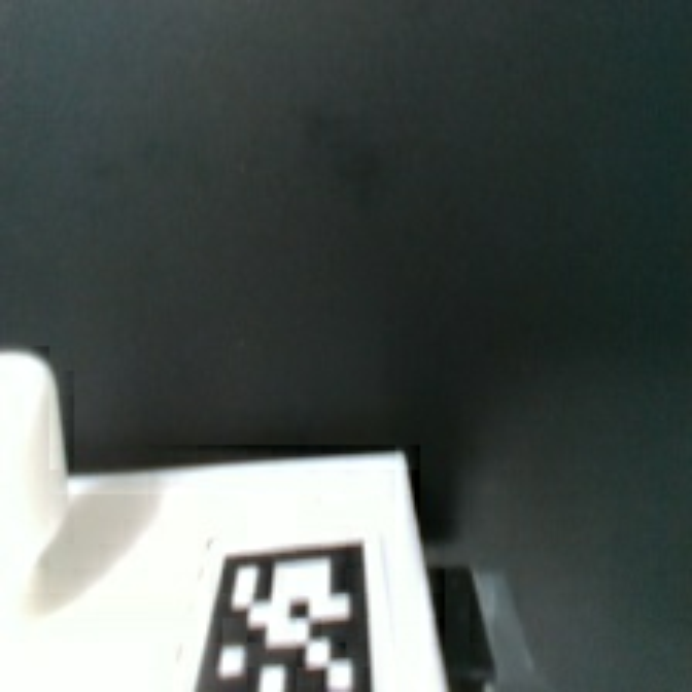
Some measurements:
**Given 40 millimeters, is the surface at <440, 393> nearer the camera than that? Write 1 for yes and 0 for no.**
0

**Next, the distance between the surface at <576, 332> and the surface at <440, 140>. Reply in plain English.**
I get 36 millimeters.

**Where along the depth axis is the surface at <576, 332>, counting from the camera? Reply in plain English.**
Looks like 100 millimeters.

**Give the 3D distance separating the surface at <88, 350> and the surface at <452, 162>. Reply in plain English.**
The distance is about 76 millimeters.

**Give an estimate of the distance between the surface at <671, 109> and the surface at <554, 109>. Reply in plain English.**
Roughly 23 millimeters in a straight line.

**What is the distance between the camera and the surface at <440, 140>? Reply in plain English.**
It's roughly 94 millimeters from the lens.

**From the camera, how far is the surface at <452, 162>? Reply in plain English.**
95 millimeters.

